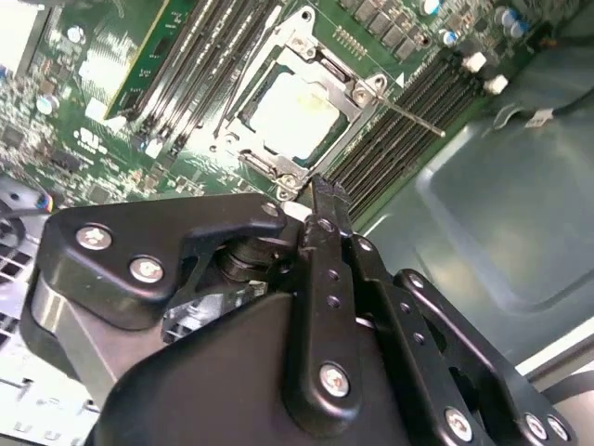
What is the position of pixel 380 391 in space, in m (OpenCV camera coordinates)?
(0.017, 0.034, 0.074)

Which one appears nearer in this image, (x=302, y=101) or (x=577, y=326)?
(x=577, y=326)

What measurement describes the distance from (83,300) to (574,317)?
150 millimetres

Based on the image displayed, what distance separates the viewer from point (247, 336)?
2.81 inches

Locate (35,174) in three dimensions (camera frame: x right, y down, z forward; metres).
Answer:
(-0.169, -0.031, 0.237)

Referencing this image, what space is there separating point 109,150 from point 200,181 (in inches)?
2.34

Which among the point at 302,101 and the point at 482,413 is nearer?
the point at 482,413

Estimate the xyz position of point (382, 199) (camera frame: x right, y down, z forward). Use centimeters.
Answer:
(6.1, -1.5, 25.9)

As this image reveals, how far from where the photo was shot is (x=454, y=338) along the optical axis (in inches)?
3.97

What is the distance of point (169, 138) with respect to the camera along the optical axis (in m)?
0.225

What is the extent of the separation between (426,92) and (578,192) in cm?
10.1

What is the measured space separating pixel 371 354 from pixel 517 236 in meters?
0.123

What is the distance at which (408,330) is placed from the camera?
8.4cm

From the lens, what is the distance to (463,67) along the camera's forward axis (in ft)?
0.676

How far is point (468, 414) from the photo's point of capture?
6.9 cm

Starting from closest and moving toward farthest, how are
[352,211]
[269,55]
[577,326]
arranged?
[577,326] < [269,55] < [352,211]

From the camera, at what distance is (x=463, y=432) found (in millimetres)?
64

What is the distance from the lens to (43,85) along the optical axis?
204mm

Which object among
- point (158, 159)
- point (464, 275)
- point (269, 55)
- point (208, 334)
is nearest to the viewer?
point (208, 334)

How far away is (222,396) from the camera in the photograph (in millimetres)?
58

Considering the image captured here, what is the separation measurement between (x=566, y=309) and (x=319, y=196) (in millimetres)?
99

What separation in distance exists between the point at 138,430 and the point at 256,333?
0.029 m
